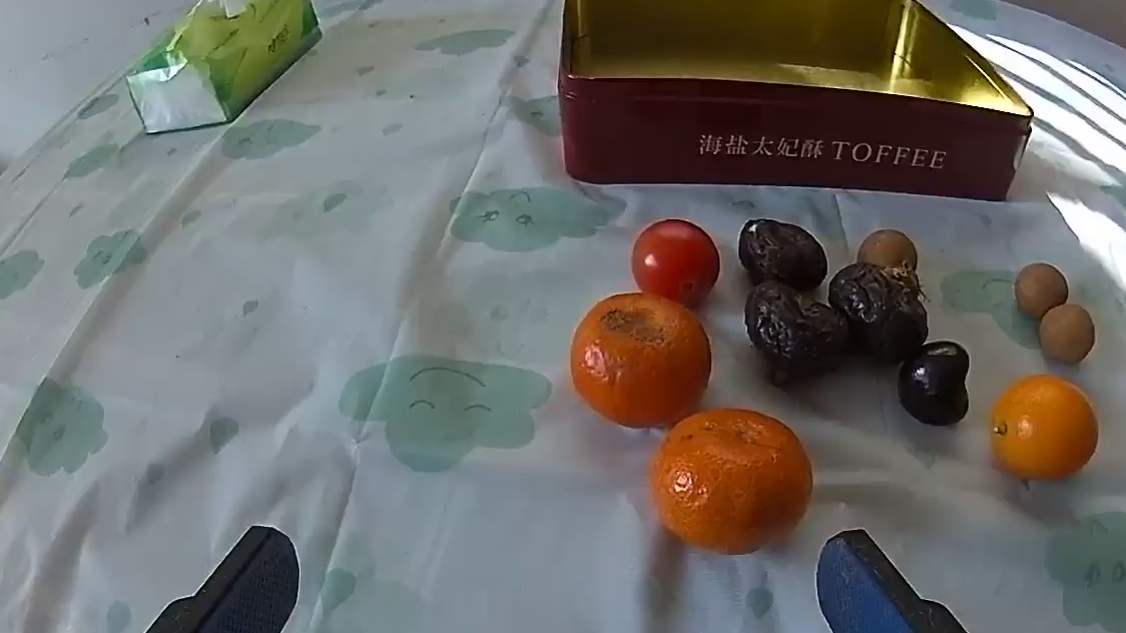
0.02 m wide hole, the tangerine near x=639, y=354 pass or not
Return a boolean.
False
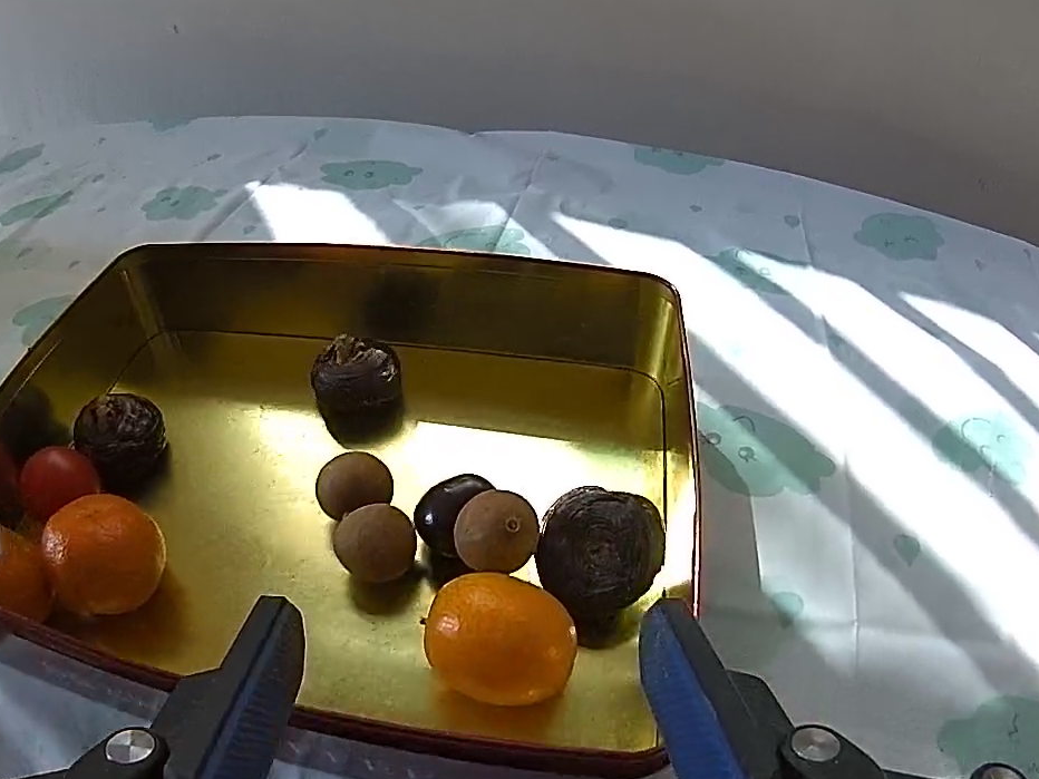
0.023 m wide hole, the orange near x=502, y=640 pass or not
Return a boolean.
False
